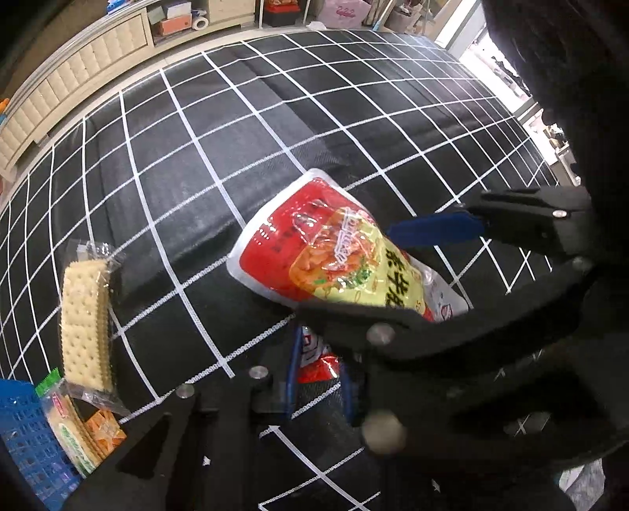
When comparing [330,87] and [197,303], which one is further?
[330,87]

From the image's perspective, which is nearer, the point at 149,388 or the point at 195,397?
the point at 195,397

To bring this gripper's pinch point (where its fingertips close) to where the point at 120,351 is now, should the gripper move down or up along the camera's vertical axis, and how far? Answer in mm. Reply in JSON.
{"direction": "down", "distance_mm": 20}

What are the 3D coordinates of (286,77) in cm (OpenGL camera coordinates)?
(-3.0, 17.8, -17.7)

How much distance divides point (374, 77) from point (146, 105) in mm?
237

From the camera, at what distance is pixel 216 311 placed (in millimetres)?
125

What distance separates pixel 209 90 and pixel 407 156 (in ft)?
0.61

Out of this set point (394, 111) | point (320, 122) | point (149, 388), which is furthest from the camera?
point (394, 111)

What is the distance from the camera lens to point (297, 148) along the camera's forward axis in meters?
0.16

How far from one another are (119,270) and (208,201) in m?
0.08

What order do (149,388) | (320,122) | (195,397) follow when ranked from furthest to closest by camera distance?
(320,122) > (149,388) > (195,397)

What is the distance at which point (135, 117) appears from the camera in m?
0.14

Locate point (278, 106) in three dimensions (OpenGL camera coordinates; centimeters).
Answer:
(-3.3, 12.9, -16.5)

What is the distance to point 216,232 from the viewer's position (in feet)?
0.44

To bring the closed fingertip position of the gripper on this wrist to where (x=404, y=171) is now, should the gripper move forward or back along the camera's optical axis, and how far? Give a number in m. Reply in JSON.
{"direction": "forward", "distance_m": 0.045}

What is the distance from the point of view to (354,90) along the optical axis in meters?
0.19

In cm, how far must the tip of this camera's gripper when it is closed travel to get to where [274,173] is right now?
10.2

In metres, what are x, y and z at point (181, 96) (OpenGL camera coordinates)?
(-0.122, 0.150, -0.151)

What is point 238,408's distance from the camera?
6.2 centimetres

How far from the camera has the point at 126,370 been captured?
0.10 meters

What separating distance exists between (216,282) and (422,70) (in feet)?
1.21

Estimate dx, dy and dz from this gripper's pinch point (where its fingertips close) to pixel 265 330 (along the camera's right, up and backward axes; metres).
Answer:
(-0.029, -0.002, 0.003)

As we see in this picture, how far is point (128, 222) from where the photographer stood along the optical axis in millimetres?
123

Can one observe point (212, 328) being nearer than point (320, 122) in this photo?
Yes

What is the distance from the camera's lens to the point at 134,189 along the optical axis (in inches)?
5.03

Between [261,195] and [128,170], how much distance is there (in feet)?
0.37

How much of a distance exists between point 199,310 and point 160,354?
0.04m
